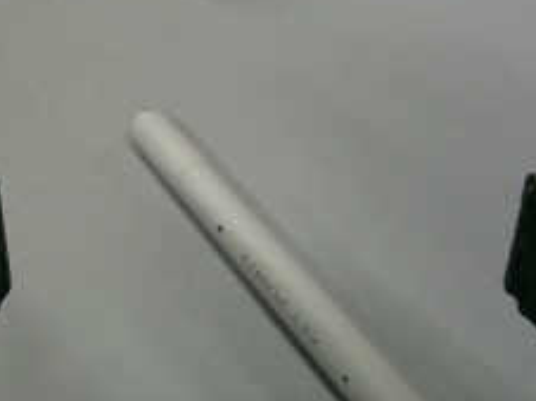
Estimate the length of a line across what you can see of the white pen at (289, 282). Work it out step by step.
Real size: about 1.3 cm
Edges: (266, 303), (305, 268)
Apparent size = sqrt((305 - 266)^2 + (303 - 268)^2) = 52 px
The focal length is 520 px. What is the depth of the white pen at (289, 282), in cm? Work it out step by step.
Depth = focal length * real size / apparent size = 520 * 1.3 / 52 = 13.0 cm
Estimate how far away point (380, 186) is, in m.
0.15
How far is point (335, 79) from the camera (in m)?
0.17
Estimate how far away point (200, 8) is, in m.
0.20
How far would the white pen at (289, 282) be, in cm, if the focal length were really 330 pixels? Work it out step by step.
Depth = focal length * real size / apparent size = 330 * 1.3 / 52 = 8.2 cm
